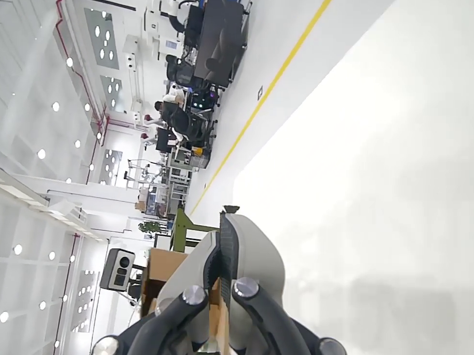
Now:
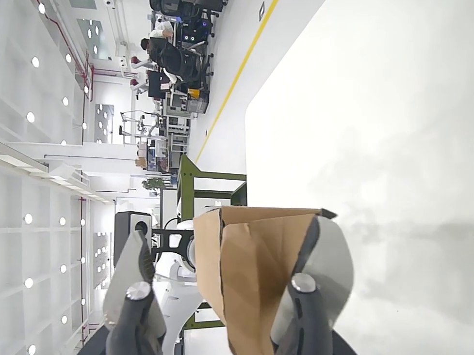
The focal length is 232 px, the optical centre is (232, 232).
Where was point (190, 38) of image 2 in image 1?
[199, 105]
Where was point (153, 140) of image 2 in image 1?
[154, 187]
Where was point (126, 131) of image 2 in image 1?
[131, 177]
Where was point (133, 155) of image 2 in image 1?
[133, 199]
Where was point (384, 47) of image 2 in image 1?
[326, 156]
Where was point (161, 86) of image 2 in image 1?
[168, 142]
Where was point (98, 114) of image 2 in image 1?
[107, 158]
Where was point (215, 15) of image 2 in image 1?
[221, 89]
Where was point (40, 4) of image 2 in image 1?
[69, 58]
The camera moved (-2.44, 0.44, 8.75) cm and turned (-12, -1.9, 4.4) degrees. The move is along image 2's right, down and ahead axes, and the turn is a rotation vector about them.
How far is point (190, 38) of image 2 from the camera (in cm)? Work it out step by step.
Match in image 1: (199, 105)
Lens distortion: too large to triangulate
Depth by eye ≈ 316.3 cm
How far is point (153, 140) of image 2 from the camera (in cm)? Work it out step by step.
Match in image 1: (154, 187)
Lens distortion: small
Corrected for the turn = (154, 187) rotated by (12, 1.9, -4.4) degrees = (153, 141)
Shift in y = 141 - 140 = 1 px, too small to triangulate
Depth by eye ≈ 495.9 cm
